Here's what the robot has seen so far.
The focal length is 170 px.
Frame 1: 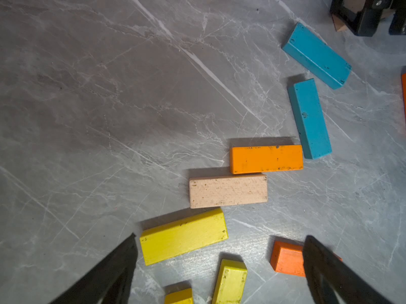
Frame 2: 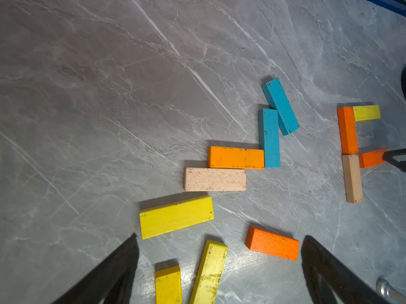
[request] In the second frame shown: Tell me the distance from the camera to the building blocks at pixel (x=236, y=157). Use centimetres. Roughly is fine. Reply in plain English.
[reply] As far as I can tell, the building blocks at pixel (x=236, y=157) are 25 cm from the camera.
